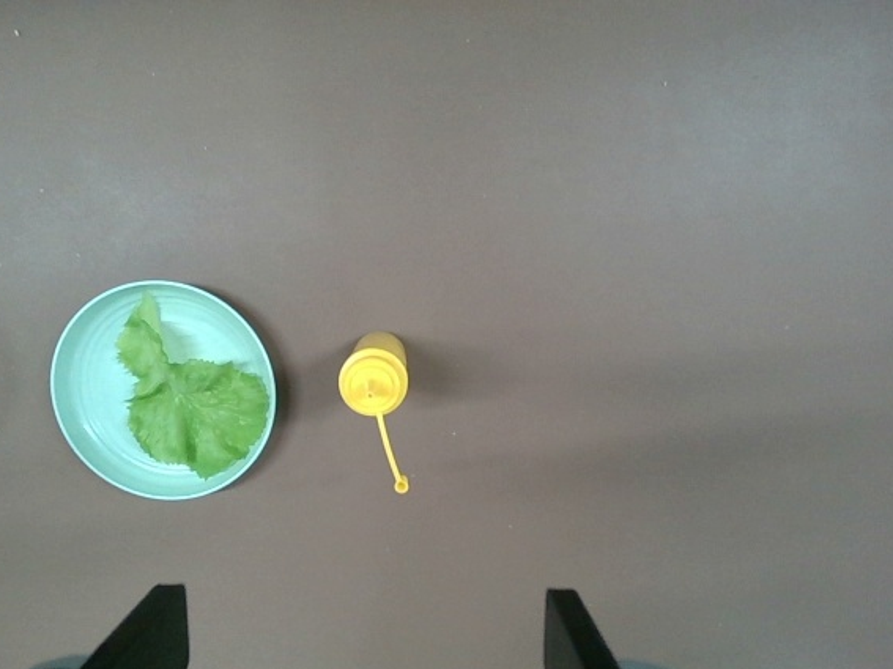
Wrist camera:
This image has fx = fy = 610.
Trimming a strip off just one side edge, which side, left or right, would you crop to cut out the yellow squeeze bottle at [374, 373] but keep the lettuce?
Right
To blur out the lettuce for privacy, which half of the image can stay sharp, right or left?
Right
